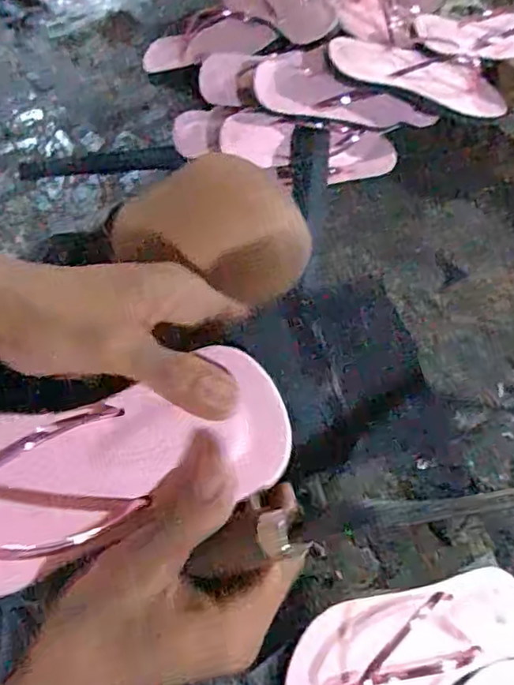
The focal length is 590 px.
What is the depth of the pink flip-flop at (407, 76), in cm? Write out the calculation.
Endpoints: (326, 48), (507, 104)
True size ~ 23.9 cm
Apparent size = sqrt((507 - 326)**2 + (104 - 48)**2) = 189 px
Distance = focal length * true size / apparent size = 590 * 23.9 / 189 = 74.6 cm
